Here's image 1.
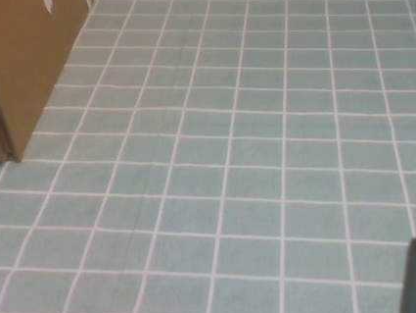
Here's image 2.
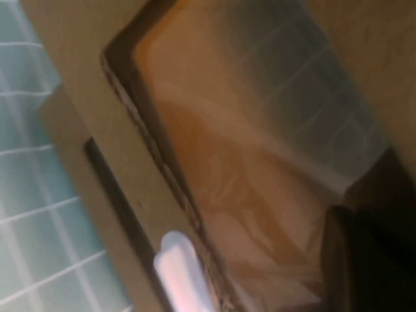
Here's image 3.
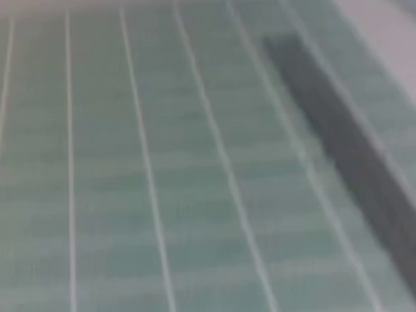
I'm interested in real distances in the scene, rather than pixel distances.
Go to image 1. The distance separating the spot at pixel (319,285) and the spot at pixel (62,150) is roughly 26 cm.
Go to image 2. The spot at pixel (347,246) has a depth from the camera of 9 cm.
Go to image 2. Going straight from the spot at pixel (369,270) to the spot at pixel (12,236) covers 26 cm.
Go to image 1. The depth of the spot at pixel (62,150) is 53 cm.
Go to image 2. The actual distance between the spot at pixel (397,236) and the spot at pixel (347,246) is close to 2 cm.
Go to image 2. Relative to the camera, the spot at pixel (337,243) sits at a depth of 9 cm.
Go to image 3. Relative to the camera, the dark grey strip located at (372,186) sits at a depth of 49 cm.
